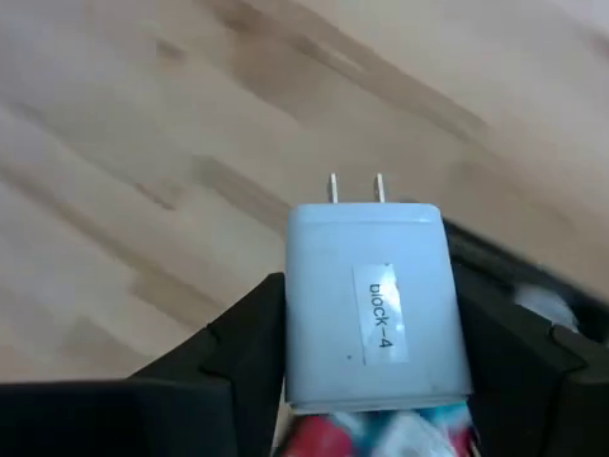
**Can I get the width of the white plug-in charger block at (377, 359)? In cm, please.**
4 centimetres wide.

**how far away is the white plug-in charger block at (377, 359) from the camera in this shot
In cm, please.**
Close to 8 centimetres.

